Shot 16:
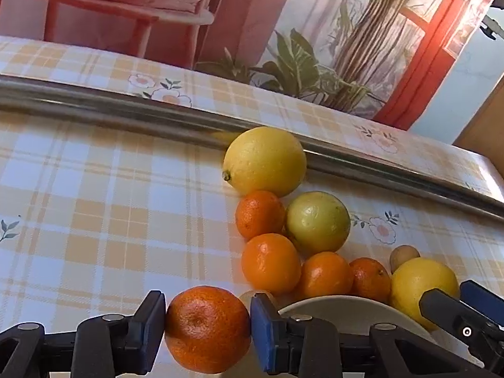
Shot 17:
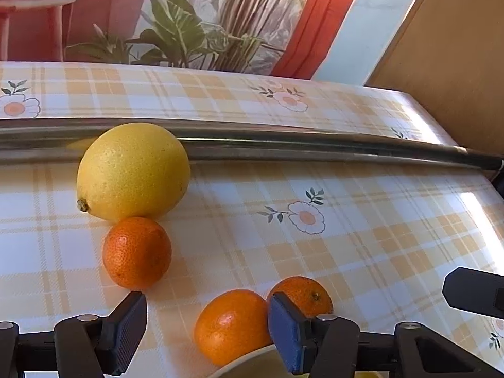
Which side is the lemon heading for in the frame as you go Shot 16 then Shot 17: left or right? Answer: left
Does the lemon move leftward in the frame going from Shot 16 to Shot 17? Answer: yes
